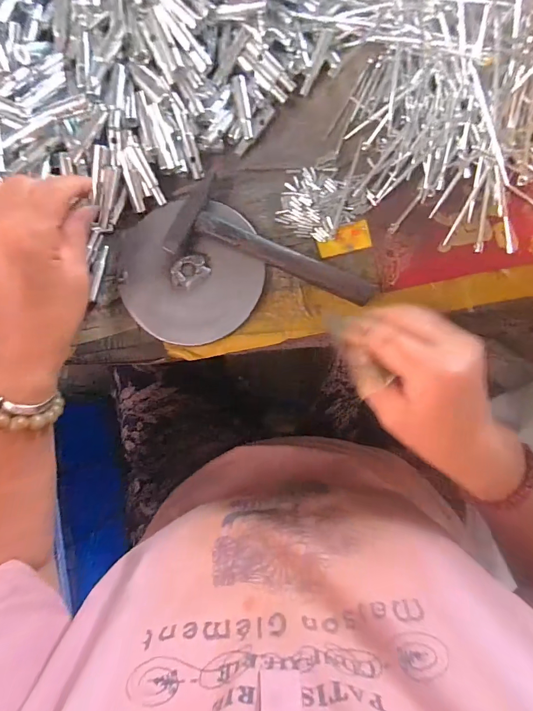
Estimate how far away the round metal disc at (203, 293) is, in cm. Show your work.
Edges: (117, 268), (265, 268)
Physical size across the line of sight ≈ 12.9 cm
Size in the image = 265 - 117 = 148 px
Focal length ≈ 370 px
Depth = focal length * physical size / size in the image = 370 * 12.9 / 148 = 32.2 cm
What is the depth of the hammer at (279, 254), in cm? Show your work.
Edges: (193, 188), (362, 306)
Physical size across the line of sight ≈ 17.4 cm
Size in the image = sqrt((362 - 193)^2 + (306 - 188)^2) = 206 px
Depth = focal length * physical size / size in the image = 370 * 17.4 / 206 = 31.3 cm
